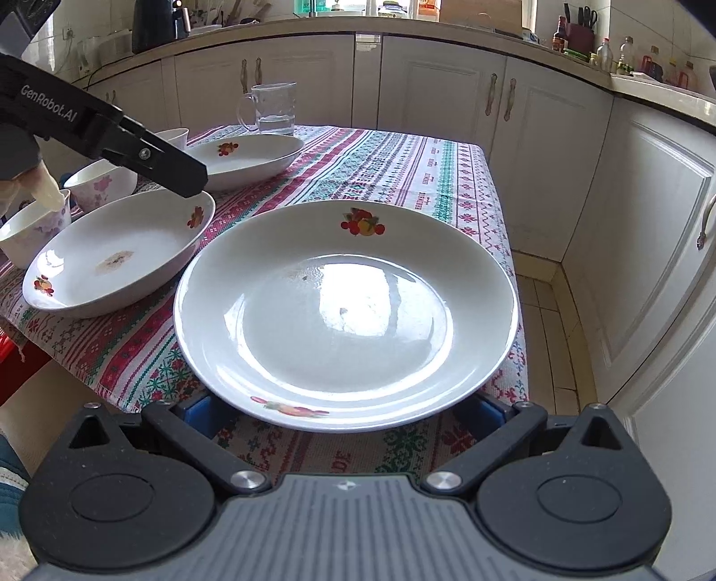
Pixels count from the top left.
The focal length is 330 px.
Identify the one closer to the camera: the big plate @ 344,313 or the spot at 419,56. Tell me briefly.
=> The big plate @ 344,313.
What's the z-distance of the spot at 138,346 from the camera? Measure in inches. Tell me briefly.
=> About 6.8 inches.
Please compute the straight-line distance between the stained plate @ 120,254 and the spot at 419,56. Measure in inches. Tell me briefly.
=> Somewhere around 38.9 inches.
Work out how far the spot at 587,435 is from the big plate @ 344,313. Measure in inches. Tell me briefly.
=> Best guess: 5.6 inches.
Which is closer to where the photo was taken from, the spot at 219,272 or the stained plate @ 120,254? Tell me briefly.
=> The spot at 219,272 is nearer.
